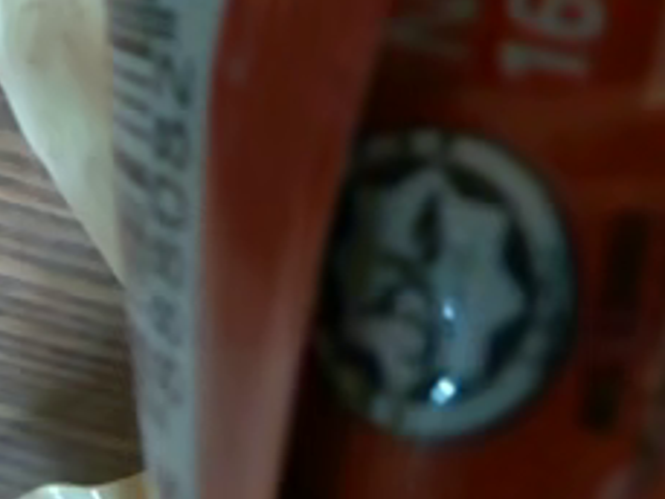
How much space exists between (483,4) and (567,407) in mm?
25

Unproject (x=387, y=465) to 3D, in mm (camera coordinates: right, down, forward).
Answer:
(4, 13, 60)

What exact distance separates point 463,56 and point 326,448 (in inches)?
1.03

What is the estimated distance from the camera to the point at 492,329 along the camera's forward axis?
57 mm

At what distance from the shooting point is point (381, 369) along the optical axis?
0.059 metres

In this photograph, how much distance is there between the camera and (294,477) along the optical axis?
64 millimetres

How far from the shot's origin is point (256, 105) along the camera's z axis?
0.061 meters

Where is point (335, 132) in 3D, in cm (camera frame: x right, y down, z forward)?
(0.0, -0.7, 5.9)

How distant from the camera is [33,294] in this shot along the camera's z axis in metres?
0.151

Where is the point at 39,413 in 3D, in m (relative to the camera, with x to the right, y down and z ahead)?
(-0.043, 0.024, 0.154)

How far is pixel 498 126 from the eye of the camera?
5.7 cm

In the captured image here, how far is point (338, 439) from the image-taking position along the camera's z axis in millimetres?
61

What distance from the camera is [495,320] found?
2.24 inches

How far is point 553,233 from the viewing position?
5.6 centimetres

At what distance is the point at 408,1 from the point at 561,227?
1.7 cm
